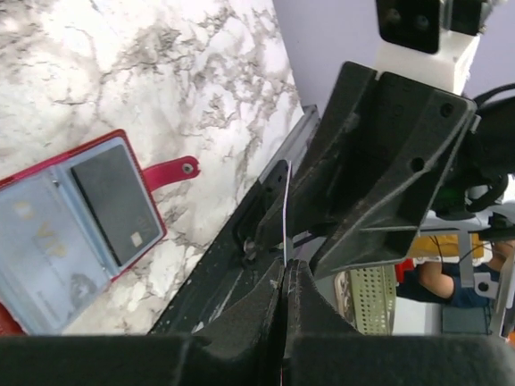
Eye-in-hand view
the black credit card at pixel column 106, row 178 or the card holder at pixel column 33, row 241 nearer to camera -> The card holder.
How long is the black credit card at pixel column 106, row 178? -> Approx. 83 millimeters.
